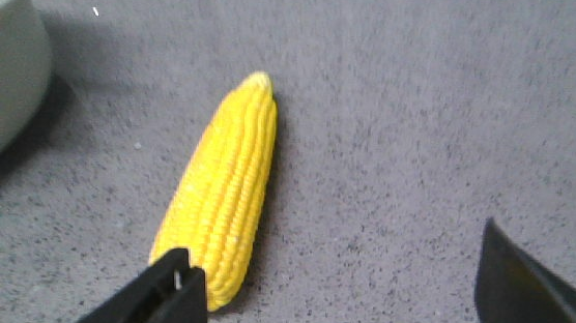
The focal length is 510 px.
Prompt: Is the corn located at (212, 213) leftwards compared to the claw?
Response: yep

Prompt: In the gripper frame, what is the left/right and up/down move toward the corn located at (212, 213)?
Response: It's 0.065 meters to the left and 0.061 meters down in the gripper's frame.

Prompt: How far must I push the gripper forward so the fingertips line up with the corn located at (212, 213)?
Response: Looks like 0.142 meters.

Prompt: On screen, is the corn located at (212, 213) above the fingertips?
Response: Yep.

